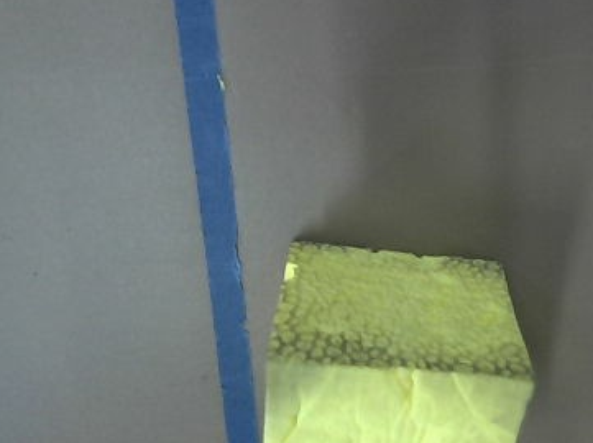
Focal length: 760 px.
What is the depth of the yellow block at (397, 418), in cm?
16.6
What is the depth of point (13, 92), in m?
0.199
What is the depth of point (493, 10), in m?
0.190
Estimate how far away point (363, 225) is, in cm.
21.3
